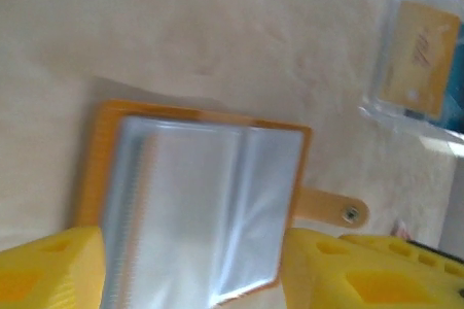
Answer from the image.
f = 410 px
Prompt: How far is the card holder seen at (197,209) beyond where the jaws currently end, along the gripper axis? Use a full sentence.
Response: The remaining forward travel before the fingers are even with the card holder seen at (197,209) is 74 mm.

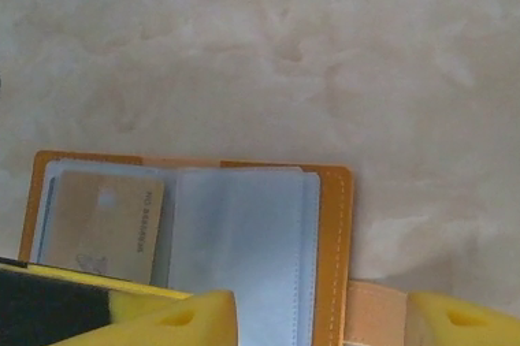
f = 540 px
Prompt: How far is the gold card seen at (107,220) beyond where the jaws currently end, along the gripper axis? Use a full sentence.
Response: The remaining forward travel before the fingers are even with the gold card seen at (107,220) is 117 mm.

